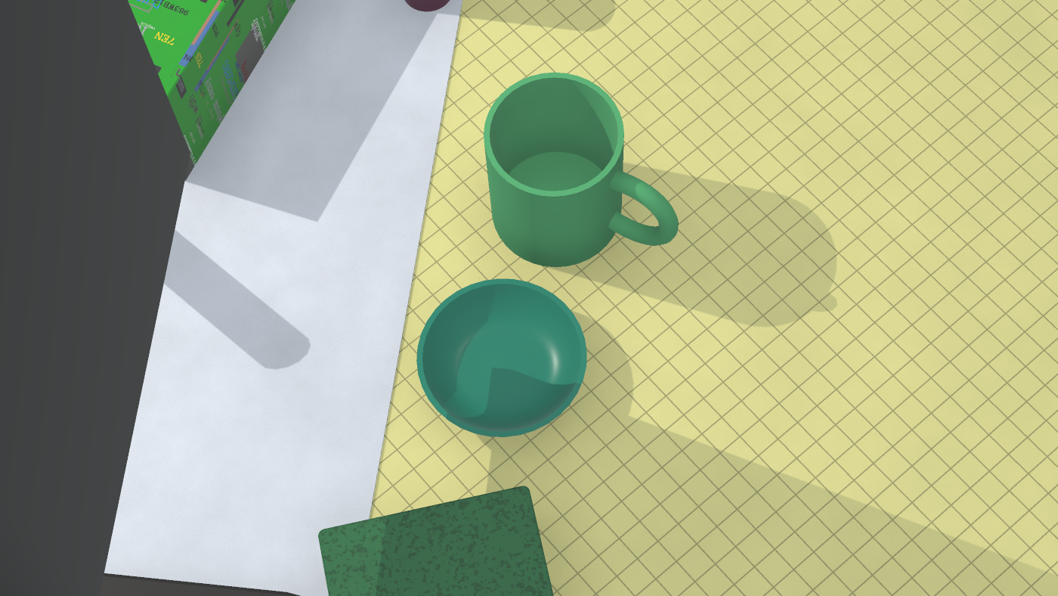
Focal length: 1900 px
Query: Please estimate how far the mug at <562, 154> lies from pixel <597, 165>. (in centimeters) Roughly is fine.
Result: roughly 2 centimeters
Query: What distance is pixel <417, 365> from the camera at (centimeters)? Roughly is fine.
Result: roughly 97 centimeters
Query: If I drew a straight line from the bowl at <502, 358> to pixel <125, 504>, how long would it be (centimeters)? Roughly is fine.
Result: roughly 20 centimeters
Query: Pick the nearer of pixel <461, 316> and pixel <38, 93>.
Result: pixel <38, 93>
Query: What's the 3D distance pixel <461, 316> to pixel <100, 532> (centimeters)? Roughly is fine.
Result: roughly 25 centimeters
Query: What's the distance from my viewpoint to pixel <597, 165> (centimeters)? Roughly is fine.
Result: roughly 102 centimeters
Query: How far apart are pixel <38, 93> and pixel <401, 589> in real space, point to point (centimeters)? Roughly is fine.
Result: roughly 33 centimeters
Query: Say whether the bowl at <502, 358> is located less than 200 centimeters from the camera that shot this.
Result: yes
